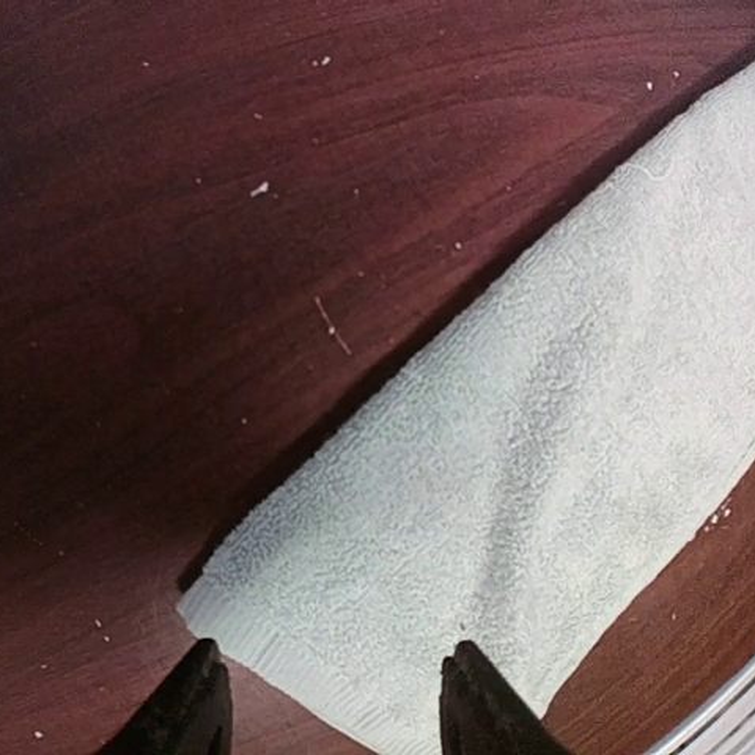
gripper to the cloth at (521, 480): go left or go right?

Right

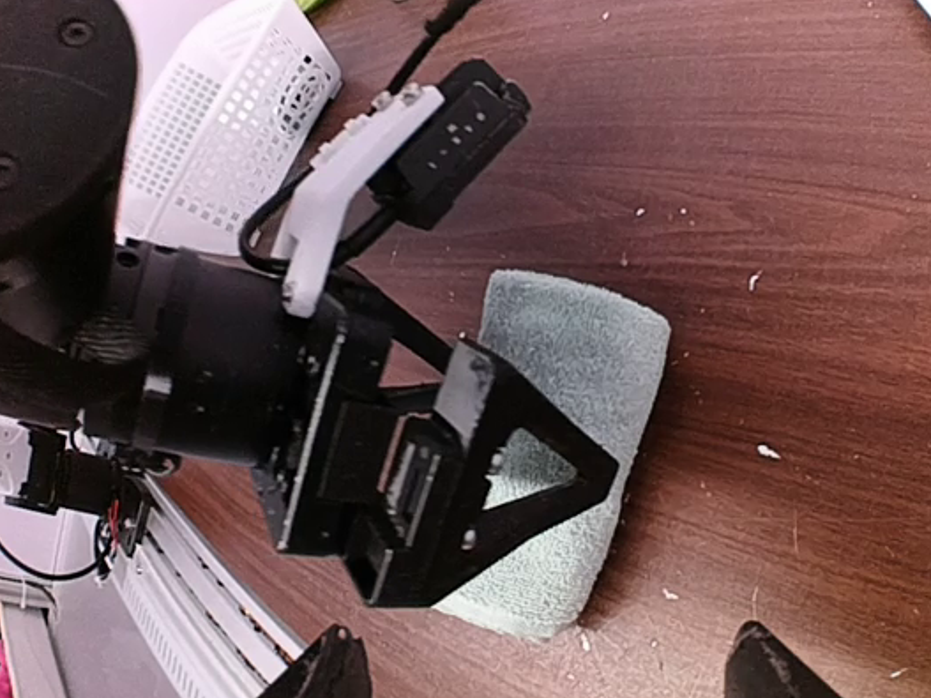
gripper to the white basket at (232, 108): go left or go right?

Left

